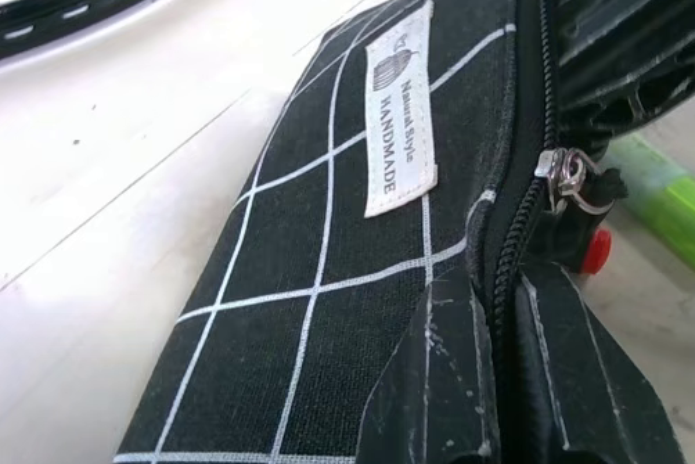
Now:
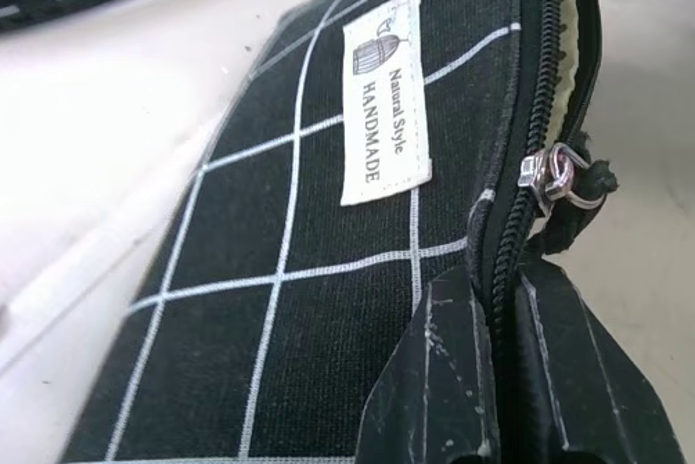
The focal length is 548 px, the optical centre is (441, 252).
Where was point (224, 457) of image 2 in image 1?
moved
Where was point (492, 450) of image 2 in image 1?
on the gripper
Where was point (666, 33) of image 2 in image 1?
hidden
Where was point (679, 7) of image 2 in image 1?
hidden
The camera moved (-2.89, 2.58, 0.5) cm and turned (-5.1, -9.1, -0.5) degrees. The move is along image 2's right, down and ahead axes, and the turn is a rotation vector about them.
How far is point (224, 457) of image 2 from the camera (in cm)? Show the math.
Same point in image 1: it moved, so can't triangulate
Depth by eye ~ 11.1 cm
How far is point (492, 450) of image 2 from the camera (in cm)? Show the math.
Same point in image 1: it moves with the camera, so can't triangulate
Depth by eye ~ 5.7 cm
